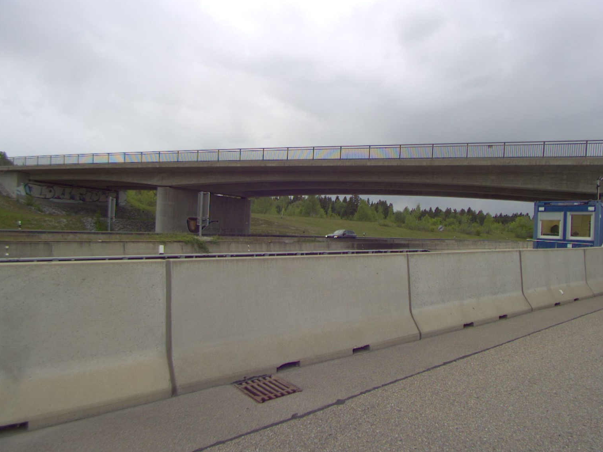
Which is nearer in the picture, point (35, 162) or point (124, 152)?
point (124, 152)

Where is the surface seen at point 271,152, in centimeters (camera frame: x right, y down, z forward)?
(-283, -661, 3631)

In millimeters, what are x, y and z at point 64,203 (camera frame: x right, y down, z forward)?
(-33657, -3104, 54449)

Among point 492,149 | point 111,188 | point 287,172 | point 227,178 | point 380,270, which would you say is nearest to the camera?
point 380,270

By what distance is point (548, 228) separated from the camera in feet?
68.0

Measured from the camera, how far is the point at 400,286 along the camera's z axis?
218 inches

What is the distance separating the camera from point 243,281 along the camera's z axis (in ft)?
13.3

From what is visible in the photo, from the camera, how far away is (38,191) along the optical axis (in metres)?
53.1

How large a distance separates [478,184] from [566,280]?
24.4 metres

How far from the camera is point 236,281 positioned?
3970 mm

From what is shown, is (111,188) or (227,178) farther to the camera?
(111,188)

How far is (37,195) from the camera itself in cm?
5310

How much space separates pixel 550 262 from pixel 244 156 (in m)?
31.4

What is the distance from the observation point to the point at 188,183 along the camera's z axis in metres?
42.2

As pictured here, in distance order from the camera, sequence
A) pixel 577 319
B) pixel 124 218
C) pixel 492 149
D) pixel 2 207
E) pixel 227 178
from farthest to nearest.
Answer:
pixel 124 218, pixel 2 207, pixel 227 178, pixel 492 149, pixel 577 319

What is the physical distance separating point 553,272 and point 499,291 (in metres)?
2.54

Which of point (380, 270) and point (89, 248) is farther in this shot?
point (89, 248)

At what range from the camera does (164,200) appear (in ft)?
141

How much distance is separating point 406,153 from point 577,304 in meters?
24.6

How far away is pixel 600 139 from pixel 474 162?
7.93m

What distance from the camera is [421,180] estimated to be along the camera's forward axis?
109 ft

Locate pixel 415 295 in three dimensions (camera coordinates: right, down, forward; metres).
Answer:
(1.66, 0.98, 5.72)

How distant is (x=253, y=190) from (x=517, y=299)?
39966 millimetres
